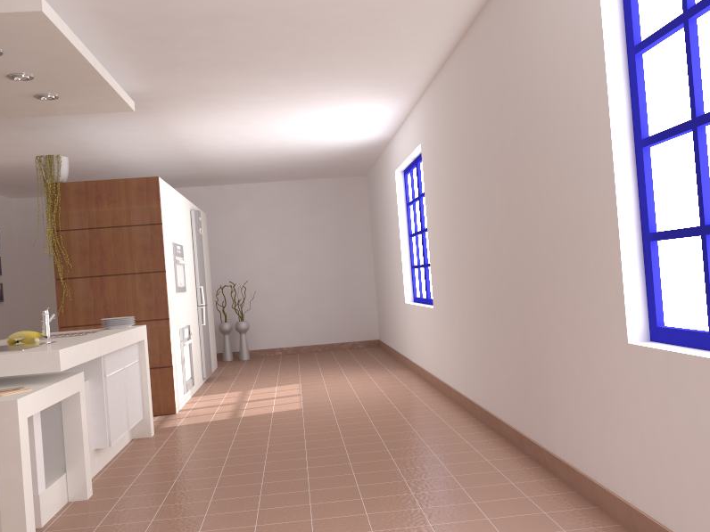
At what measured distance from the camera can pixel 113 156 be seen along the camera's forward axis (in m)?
8.39

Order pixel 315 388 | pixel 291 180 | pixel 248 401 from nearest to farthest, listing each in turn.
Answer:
pixel 248 401 → pixel 315 388 → pixel 291 180

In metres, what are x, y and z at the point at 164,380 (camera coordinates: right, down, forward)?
(-1.59, 0.96, 6.64)

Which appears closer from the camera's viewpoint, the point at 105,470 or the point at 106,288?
the point at 105,470

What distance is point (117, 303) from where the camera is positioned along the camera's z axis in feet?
21.7

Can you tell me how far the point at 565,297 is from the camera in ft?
11.5

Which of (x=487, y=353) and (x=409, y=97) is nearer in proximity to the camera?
(x=487, y=353)

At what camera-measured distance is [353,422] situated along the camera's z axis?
5594mm

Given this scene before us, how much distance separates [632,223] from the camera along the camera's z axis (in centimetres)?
287

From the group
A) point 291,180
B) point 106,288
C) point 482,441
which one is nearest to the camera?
point 482,441

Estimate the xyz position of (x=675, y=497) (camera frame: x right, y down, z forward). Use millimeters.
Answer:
(1053, 762, 2580)

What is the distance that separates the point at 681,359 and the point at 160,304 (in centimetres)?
494

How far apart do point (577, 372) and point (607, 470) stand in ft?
1.47

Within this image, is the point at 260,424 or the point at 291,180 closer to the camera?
the point at 260,424

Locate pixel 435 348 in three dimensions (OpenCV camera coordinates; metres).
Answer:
(0.70, 0.72, 6.88)

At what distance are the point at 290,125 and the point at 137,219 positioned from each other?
67.6 inches

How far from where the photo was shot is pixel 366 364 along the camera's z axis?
30.5 ft

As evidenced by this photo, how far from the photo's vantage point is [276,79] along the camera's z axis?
18.8 feet

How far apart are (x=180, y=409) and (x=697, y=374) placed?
17.2ft

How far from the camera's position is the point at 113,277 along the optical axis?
6619 mm

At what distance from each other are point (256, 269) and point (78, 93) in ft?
20.9

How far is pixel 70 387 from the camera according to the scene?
3.90 metres

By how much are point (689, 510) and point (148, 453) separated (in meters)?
3.56
